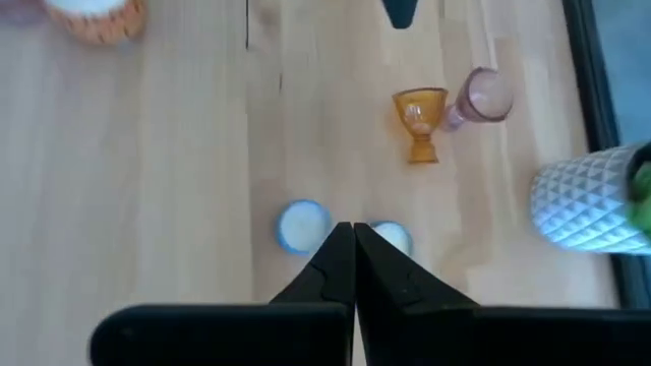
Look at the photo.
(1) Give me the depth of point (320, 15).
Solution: 45.1 cm.
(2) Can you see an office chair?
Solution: No.
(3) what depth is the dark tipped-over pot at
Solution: I can't spot any dark tipped-over pot.
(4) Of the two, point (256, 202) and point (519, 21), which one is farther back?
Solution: Point (519, 21).
